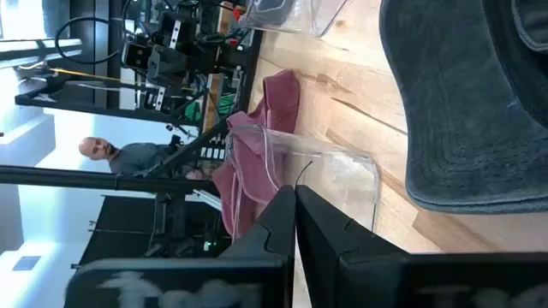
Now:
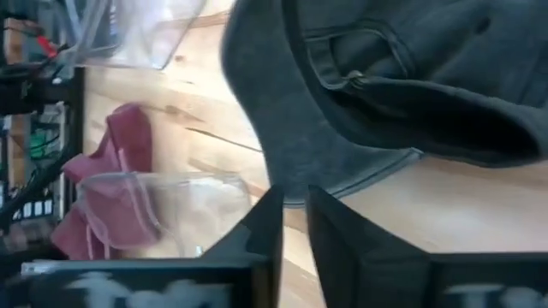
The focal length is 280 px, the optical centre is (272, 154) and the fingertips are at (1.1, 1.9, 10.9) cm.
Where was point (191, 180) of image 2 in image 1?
[325, 152]
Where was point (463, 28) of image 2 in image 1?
out of view
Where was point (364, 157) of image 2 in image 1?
out of view
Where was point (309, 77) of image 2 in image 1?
[505, 35]
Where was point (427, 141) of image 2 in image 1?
out of view
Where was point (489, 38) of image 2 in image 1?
out of view
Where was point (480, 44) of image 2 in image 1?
out of view
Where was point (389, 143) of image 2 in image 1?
out of view
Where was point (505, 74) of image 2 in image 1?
out of view
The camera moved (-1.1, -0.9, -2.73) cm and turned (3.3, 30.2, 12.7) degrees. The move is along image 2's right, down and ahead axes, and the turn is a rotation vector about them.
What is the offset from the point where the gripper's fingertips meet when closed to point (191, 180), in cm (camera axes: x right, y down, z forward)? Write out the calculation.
Same point in image 1: (325, 152)
Lens distortion: small
Without the rotation = (325, 152) rotated by (-3.3, -30.2, -12.7) degrees = (174, 174)
Shift in x = 174 - 191 = -17 px
Pixels from centre = 174 - 272 = -98 px
Depth = (focal length * move right - pixels from centre * move ahead) / shift = (280 * (-1.1) - (-98) * (-2.73)) / (-17) = (-308 - 267.54) / (-17) = -575.54 / (-17) = 33.9 cm
Right of the camera ~ -9.9 cm
Down from the camera ~ 3.3 cm
Offset = (right, down, depth) - fingertips = (-9.9, 3.3, 33.9) - (1.1, 1.9, 10.9) = (-11.0, 1.4, 23.0) cm
Is that point where the fingertips would close? no
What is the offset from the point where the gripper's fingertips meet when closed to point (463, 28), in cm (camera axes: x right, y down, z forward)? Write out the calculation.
Same point in image 1: out of view, so can't triangulate
Depth by eye ~ 14.8 cm
Right of the camera = (x - centre x) * depth / focal length = (463 - 272) * 14.8 / 280 = 10.1 cm
Down from the camera = (y - centre y) * depth / focal length = (28 - 154) * 14.8 / 280 = -6.7 cm
Offset = (right, down, depth) - fingertips = (10.1, -6.7, 14.8) - (1.1, 1.9, 10.9) = (9.0, -8.6, 3.9) cm
Is that point where the fingertips would close? no
